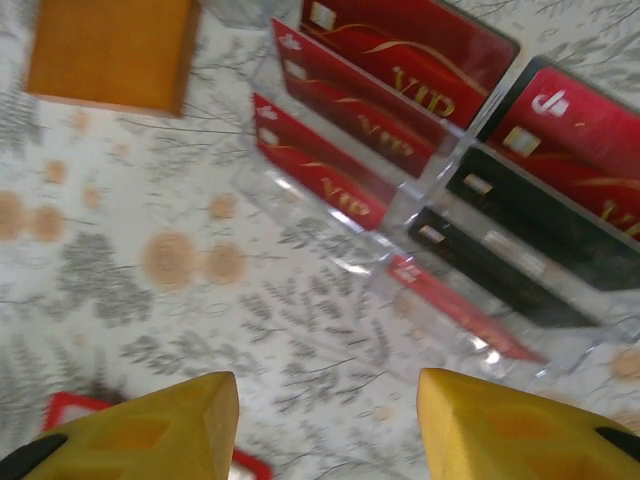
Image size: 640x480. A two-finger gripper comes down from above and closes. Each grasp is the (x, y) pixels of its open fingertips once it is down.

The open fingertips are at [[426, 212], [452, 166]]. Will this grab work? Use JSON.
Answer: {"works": false, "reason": "misses"}

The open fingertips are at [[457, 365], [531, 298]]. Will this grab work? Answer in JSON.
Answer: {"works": false, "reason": "blocked"}

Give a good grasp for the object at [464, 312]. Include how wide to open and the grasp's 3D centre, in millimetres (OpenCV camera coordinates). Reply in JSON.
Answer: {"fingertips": [[434, 315], [460, 278]], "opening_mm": 25, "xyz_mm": [69, 32, 215]}

